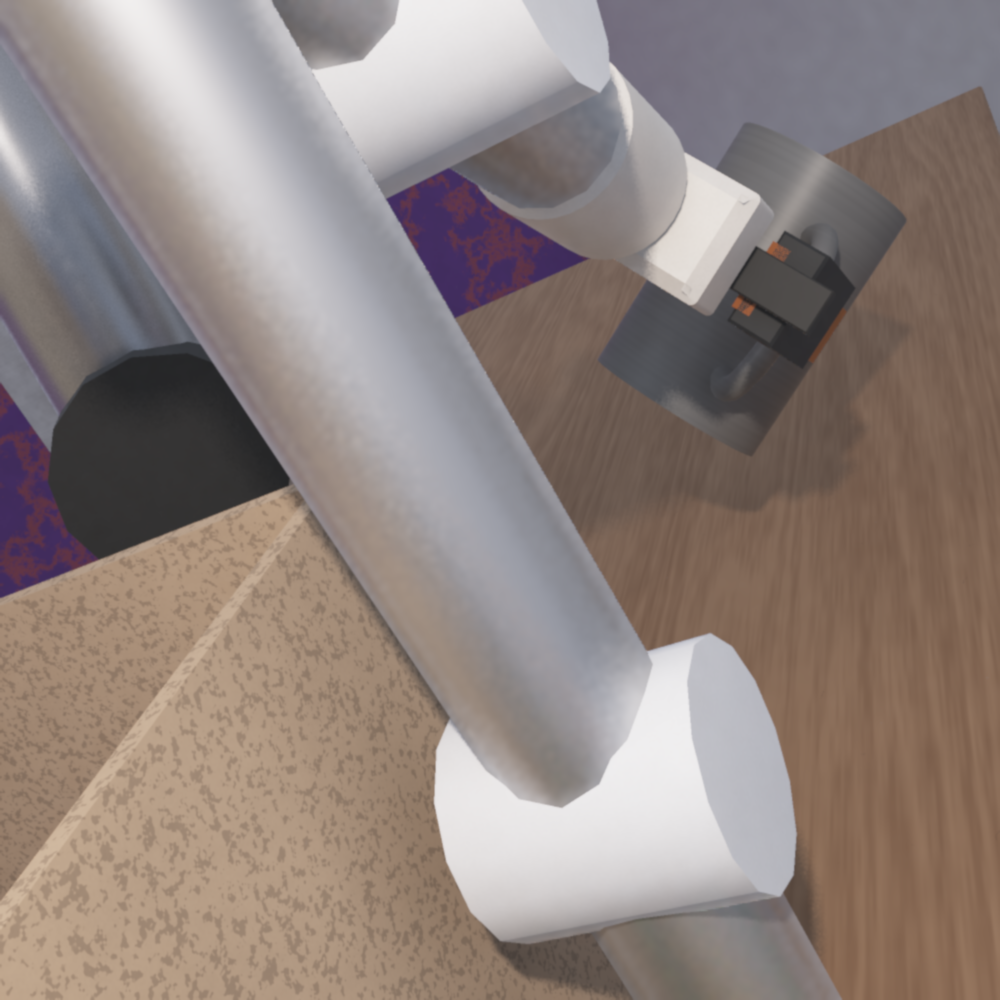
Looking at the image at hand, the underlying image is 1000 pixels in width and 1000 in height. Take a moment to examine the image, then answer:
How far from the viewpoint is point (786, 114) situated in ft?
12.421

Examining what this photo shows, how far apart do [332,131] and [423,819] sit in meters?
0.162

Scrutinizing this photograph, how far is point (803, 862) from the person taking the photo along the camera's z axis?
0.456 meters

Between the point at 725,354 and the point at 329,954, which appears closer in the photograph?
the point at 329,954

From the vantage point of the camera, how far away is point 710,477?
0.758m

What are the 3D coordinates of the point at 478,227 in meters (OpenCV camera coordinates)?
(-0.067, -0.853, 4.150)

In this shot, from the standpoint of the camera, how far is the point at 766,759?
11.34 inches

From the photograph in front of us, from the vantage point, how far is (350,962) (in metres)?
0.272

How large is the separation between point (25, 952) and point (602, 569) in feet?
1.760

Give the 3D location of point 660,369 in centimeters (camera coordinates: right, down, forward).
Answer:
(6.5, -5.3, 53.6)

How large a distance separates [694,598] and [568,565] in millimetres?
407

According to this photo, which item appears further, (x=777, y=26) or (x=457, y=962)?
(x=777, y=26)

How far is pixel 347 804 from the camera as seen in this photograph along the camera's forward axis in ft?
0.941

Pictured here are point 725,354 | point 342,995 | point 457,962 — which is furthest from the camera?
point 725,354

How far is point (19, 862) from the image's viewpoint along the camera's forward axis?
0.434 metres

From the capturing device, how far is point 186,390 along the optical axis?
1.910 feet

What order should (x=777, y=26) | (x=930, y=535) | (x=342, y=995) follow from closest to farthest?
1. (x=342, y=995)
2. (x=930, y=535)
3. (x=777, y=26)

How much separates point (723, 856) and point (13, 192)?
1.451 feet

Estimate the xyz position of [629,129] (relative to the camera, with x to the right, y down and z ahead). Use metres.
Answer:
(0.032, -0.092, 0.331)

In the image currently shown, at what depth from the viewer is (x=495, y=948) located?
32.0 centimetres

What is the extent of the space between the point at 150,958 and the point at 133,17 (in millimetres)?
154

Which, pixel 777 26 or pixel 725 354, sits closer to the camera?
pixel 725 354
